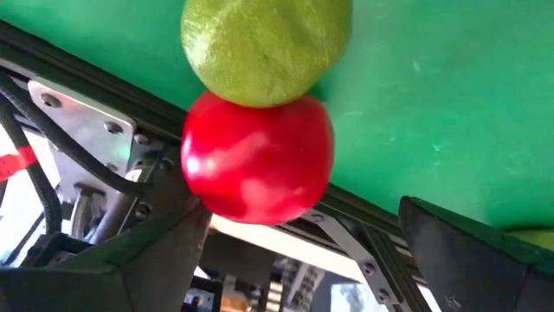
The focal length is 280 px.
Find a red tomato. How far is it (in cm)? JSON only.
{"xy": [256, 152], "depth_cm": 10.0}
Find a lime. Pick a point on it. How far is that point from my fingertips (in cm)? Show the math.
Where the fingertips would meet: at (305, 208), depth ~ 11.0 cm
Lime: at (262, 44), depth ~ 7.4 cm
Forward = object depth - fingertip depth = 7.4 - 11.0 = -3.6 cm
Right of the fingertips ~ -1.5 cm
Down from the fingertips ~ -4.9 cm
Straight-line distance = sqrt(forward**2 + right**2 + down**2) = sqrt((-3.6)**2 + (-1.5)**2 + (-4.9)**2) = 6.3 cm
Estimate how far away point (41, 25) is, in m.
0.134
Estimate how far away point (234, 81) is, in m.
0.081
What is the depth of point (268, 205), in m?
0.107
